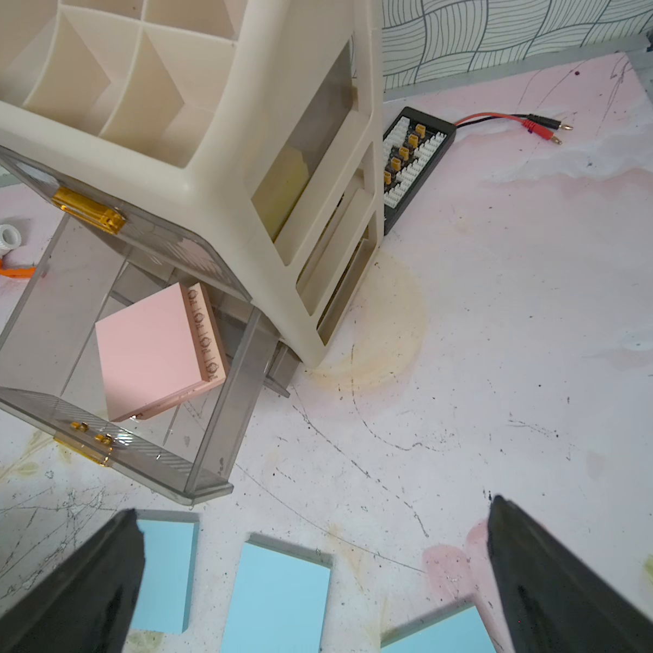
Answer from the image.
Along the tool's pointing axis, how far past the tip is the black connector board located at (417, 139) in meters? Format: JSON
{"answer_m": 0.387}

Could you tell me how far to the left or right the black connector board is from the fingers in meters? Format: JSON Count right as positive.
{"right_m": 0.114}

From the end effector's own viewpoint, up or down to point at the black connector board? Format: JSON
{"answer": "up"}

